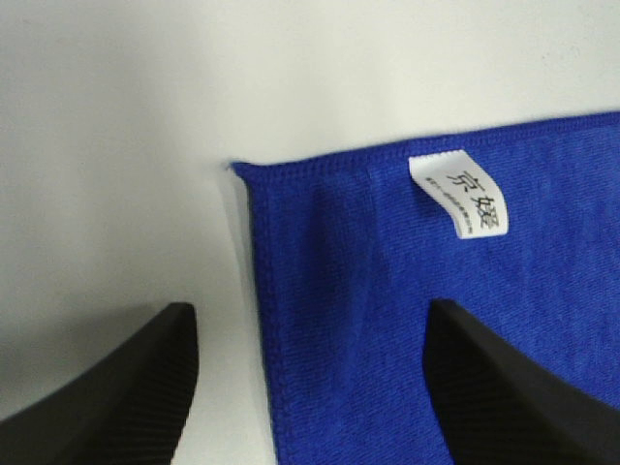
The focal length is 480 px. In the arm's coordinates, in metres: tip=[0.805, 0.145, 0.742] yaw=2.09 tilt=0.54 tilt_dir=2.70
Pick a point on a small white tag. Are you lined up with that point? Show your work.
Small white tag: pixel (460, 194)
Spot straight below the gripper: (281, 320)
Gap right in the image ≈ 0.054 m
Gap up in the image ≈ 0.036 m
Image right, in the arm's axes = (cos(yaw), sin(yaw)) = (cos(2.09), sin(2.09)) = (-0.496, 0.868)
Image up, in the arm's axes = (-sin(yaw), cos(yaw)) = (-0.868, -0.496)
Move = gap right · image right + gap up · image up = 0.054 · (-0.496, 0.868) + 0.036 · (-0.868, -0.496) = (-0.058, 0.029) m
Target = tip + move = (0.805, 0.145) + (-0.058, 0.029) = (0.747, 0.174) m
Distance to move = √((-0.058)² + 0.029²) = 0.065 m
Lined up (within 0.02 m)? 0.065 ≥ 0.02, so no
